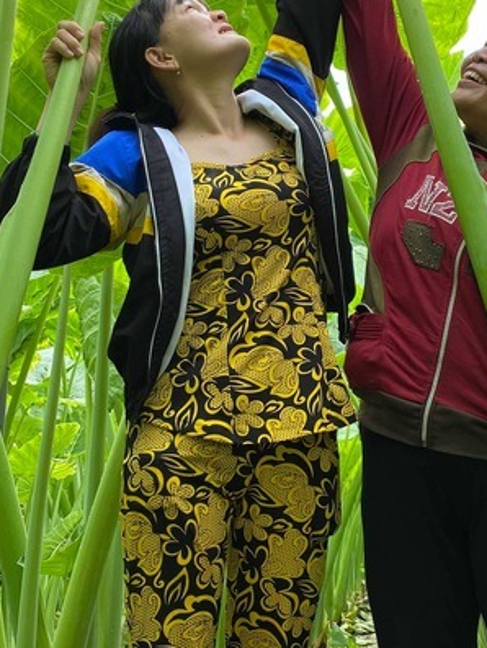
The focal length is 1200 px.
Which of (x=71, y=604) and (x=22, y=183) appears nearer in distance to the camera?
(x=22, y=183)

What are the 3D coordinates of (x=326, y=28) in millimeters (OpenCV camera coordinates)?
(100, -358, 1443)

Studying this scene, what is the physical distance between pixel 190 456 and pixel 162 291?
18 centimetres

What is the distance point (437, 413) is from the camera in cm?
131

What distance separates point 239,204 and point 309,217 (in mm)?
101

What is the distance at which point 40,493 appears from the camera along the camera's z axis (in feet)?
4.91

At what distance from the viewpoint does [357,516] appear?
4187 millimetres

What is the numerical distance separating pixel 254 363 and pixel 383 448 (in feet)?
0.63

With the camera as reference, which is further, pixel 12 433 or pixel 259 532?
pixel 12 433

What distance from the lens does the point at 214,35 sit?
4.55 ft

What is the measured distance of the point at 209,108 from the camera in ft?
4.63

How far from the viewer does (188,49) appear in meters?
1.39

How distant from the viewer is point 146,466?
49.6 inches

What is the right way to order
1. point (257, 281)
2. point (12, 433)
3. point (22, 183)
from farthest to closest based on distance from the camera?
point (12, 433)
point (257, 281)
point (22, 183)

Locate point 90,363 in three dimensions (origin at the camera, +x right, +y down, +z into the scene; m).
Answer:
(-0.31, 0.08, 2.46)

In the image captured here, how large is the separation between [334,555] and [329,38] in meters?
2.30

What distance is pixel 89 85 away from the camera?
1255 millimetres

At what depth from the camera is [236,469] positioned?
1280 mm

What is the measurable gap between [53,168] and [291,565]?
0.52 meters

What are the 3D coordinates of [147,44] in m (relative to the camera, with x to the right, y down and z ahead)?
(-0.11, -0.33, 1.41)

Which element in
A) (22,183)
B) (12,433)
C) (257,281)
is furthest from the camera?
(12,433)

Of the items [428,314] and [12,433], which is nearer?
[428,314]

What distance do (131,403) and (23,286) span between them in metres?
0.36
